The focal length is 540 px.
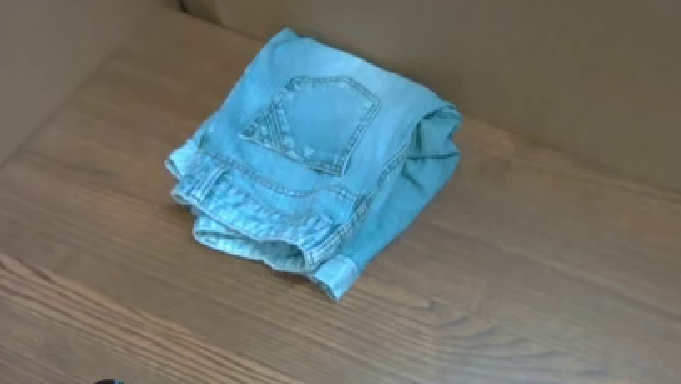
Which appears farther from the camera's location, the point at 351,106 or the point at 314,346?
the point at 351,106

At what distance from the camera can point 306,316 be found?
0.523 metres

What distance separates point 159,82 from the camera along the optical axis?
0.685m

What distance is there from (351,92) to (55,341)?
37.8 cm

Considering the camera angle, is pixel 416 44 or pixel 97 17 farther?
pixel 97 17

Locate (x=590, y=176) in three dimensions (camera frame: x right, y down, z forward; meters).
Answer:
(0.301, -0.019, 0.627)

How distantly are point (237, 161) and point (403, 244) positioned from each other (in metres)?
0.191

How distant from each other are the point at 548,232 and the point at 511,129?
145 millimetres

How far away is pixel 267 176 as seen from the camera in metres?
0.569

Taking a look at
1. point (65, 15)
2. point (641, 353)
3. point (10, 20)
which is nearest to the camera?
point (641, 353)

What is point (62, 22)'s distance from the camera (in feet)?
2.038

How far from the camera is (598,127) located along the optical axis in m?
0.591

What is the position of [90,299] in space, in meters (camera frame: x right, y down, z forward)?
(-0.232, 0.102, 0.528)

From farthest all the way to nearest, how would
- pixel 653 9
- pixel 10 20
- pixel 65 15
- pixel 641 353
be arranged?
1. pixel 65 15
2. pixel 10 20
3. pixel 641 353
4. pixel 653 9

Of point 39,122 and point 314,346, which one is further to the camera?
point 39,122

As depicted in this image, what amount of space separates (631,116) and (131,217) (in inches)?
21.16

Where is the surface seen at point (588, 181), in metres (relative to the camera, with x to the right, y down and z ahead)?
(0.298, -0.013, 0.624)

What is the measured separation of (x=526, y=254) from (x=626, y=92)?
19.6 centimetres

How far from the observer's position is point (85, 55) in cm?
66.9

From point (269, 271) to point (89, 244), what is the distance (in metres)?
0.180

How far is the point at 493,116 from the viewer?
2.138ft

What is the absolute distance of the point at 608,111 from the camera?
564mm

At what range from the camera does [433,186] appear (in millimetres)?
590
